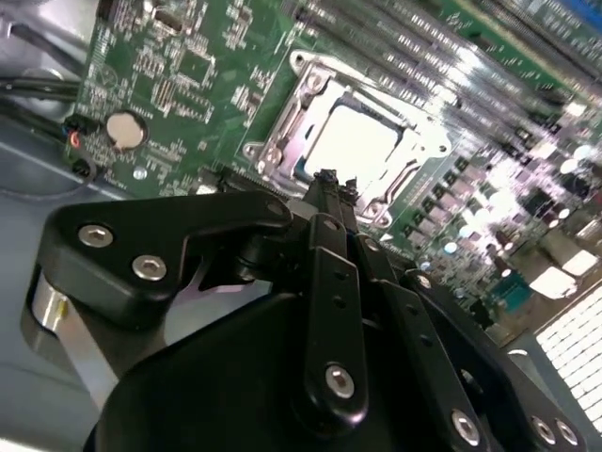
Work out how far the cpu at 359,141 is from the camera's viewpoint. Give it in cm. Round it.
The distance between the lens and the cpu at 359,141 is 20 centimetres.
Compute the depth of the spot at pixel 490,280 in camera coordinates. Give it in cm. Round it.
Looking through the camera, the spot at pixel 490,280 is about 26 centimetres away.
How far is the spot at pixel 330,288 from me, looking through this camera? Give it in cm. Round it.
The range from the camera to the spot at pixel 330,288 is 8 centimetres.
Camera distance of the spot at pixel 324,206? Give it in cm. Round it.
The depth of the spot at pixel 324,206 is 14 centimetres.
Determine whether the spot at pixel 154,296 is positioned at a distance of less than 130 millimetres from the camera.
Yes
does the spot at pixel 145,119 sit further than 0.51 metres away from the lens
No
